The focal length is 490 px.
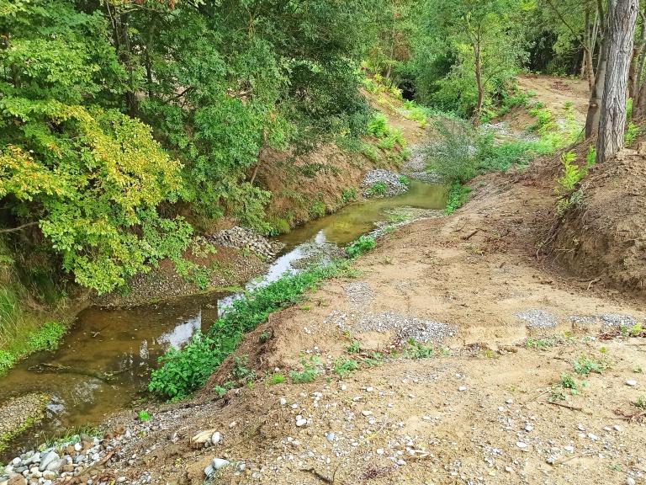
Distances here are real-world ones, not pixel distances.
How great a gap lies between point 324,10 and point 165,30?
13.7 ft

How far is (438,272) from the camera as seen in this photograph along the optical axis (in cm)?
977

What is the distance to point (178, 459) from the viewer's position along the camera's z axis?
204 inches

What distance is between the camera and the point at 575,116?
2706cm

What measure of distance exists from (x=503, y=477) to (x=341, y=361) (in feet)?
9.07

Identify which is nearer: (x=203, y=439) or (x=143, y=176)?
(x=203, y=439)

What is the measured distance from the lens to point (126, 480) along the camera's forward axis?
508cm

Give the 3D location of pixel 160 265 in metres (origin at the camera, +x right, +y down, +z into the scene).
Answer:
(-3.86, 0.55, 11.72)

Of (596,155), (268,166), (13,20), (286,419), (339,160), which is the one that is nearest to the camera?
(286,419)

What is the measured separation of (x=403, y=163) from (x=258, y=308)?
17524 mm

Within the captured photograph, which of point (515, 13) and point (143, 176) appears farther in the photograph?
point (515, 13)

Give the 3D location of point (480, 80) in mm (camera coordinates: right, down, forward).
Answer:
(9319, -9551, 28546)

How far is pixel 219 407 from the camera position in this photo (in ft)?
20.3

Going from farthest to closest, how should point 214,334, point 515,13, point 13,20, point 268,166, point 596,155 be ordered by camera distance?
point 515,13, point 268,166, point 596,155, point 214,334, point 13,20

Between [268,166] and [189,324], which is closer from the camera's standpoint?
[189,324]

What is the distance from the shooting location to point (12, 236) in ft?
30.9

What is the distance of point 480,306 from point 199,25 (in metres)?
7.51

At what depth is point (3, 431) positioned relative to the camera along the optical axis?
691 cm

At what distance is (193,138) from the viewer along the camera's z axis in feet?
35.9

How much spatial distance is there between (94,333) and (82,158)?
3.58m

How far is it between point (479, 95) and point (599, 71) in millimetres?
14917

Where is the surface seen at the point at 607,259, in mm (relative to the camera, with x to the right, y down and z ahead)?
(5016, 304, 8456)

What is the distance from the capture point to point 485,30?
26.7 metres
